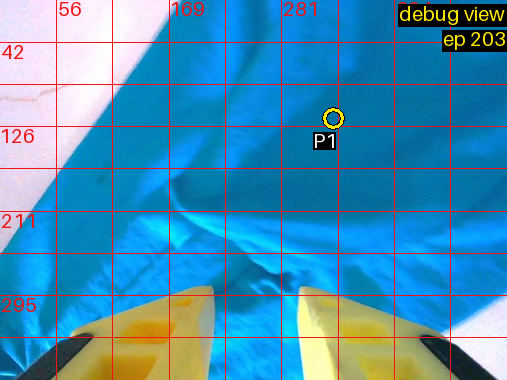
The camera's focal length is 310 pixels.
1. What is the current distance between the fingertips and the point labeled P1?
11.2 cm
